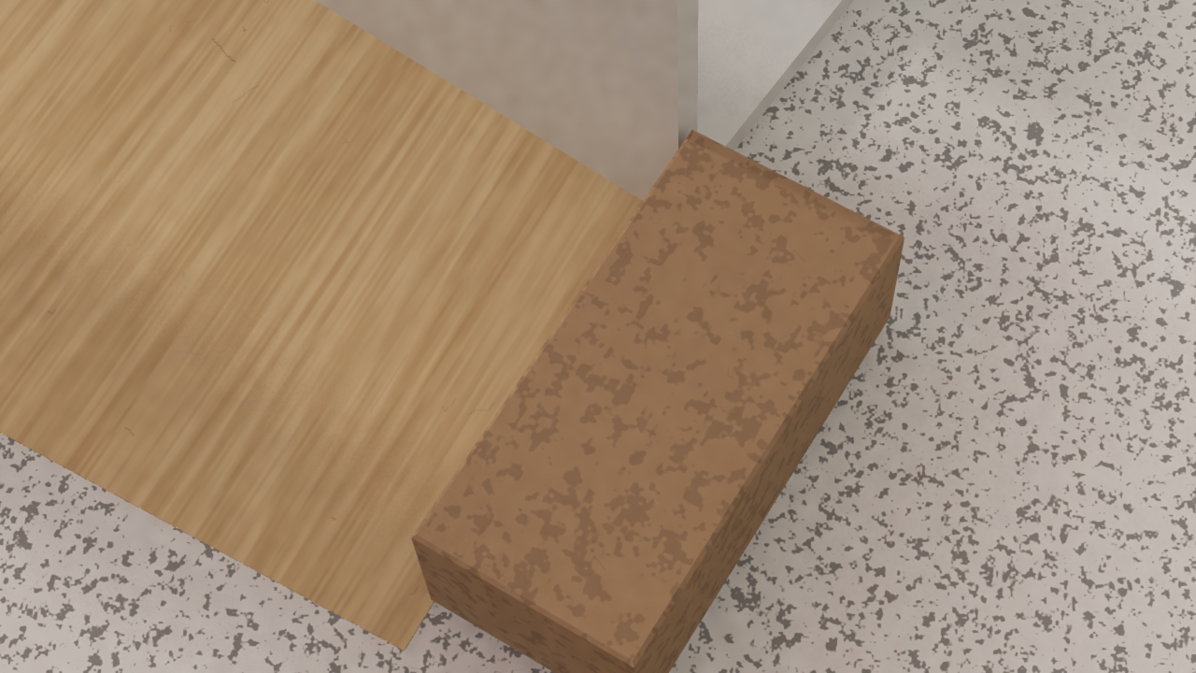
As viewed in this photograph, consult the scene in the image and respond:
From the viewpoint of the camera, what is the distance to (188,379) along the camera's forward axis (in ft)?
1.509

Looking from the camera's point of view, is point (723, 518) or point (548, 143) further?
point (548, 143)

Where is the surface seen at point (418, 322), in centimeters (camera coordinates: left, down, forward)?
(3.8, -0.3, 46.4)

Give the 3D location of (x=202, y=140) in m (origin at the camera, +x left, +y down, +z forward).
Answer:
(0.087, -0.043, 0.485)

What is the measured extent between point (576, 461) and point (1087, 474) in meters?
0.108

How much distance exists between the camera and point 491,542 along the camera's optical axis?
40.3cm

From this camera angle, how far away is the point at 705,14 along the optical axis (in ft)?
1.596

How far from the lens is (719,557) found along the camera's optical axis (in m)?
0.416

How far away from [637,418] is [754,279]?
0.037 meters

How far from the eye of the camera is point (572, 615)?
1.299 feet

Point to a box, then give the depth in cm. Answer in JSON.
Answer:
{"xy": [661, 417], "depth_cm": 41.2}

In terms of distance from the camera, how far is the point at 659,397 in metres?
0.414

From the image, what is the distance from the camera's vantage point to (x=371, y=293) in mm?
467

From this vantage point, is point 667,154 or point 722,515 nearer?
point 722,515

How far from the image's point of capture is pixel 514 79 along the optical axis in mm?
467

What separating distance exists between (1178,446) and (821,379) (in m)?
0.079

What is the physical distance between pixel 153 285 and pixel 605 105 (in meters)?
0.105

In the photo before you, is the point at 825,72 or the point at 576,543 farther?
the point at 825,72
